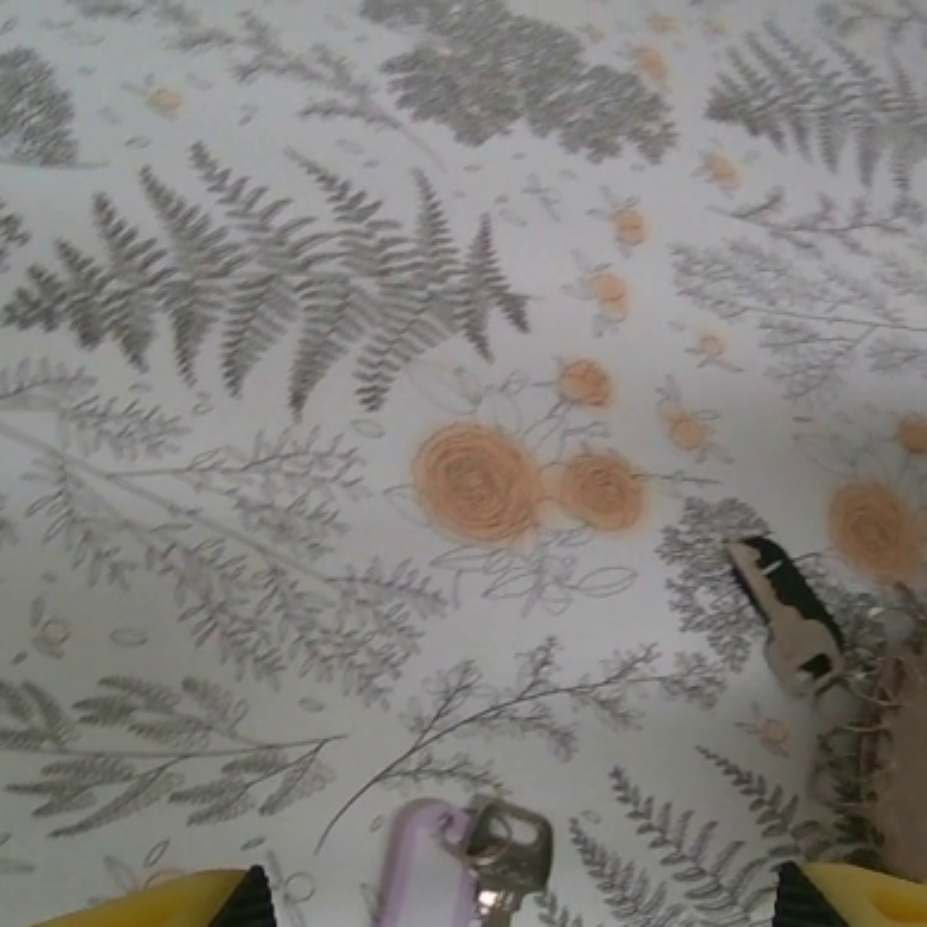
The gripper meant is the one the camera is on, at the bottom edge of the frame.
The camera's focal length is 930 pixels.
[request] Fingertips to the black-headed key near <787, 616>, what's the distance? Reply in plain English.
[reply] The fingertips are 22.2 centimetres from the black-headed key near <787, 616>.
[request] Give the lateral move that would center the gripper on the lilac tag near <425, 904>. Reply in plain English.
[reply] It's 2.2 centimetres to the left.
[request] What is the distance between the camera and the lilac tag near <425, 904>? Reply in plain English.
[reply] 22.5 centimetres.
